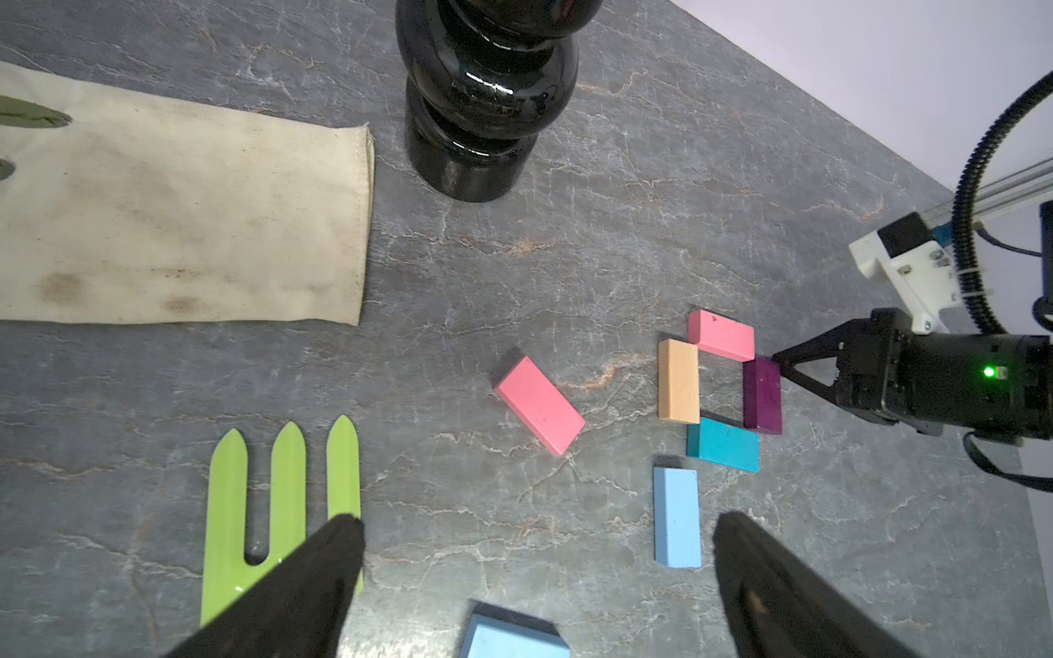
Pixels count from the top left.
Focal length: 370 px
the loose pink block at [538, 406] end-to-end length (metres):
0.060
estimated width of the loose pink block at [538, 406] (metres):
0.030
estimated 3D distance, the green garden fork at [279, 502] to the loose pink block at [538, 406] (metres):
0.151
